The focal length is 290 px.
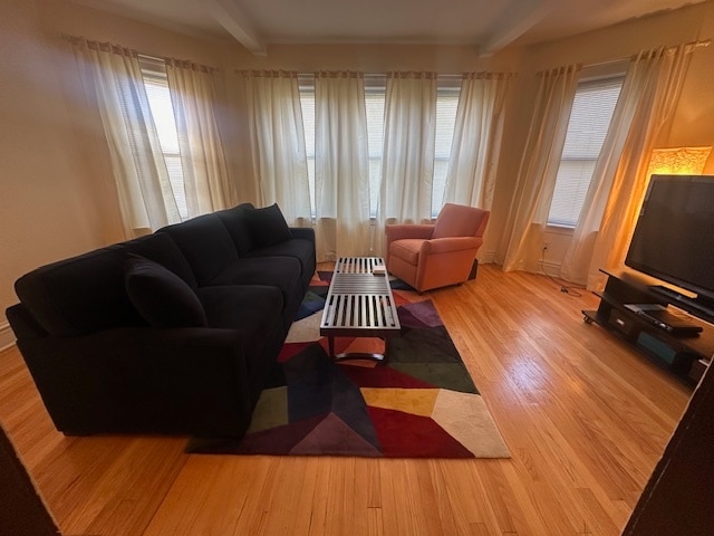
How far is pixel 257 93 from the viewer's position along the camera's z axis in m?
3.50

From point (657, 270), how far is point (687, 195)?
1.77 feet

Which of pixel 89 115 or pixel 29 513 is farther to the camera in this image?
pixel 89 115

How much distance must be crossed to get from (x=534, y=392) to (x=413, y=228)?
2.20 metres

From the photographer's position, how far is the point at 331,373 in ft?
6.28

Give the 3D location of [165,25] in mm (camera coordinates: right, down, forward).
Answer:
(-1941, -2461, 2973)

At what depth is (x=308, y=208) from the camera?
12.8 feet

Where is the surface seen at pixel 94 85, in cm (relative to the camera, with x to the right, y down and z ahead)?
(-240, -166, 267)

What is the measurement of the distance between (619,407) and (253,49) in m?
4.44

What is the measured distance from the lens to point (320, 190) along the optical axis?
3.82 metres

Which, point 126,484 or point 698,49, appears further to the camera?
point 698,49

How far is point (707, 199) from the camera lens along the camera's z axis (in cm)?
188

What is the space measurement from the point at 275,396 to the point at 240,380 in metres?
0.48

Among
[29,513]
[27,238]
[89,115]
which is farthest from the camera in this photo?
[89,115]

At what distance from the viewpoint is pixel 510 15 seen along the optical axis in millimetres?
2688

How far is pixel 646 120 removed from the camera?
8.87ft

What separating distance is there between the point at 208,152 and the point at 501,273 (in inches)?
152

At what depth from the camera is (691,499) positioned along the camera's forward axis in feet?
1.34

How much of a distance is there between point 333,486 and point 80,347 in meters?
1.24

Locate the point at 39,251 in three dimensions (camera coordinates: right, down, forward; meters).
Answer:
(-2.57, -0.13, 2.37)

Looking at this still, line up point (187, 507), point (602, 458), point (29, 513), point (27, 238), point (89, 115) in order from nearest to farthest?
1. point (29, 513)
2. point (187, 507)
3. point (602, 458)
4. point (27, 238)
5. point (89, 115)

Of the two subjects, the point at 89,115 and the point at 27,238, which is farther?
the point at 89,115

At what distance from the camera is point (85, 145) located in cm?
272
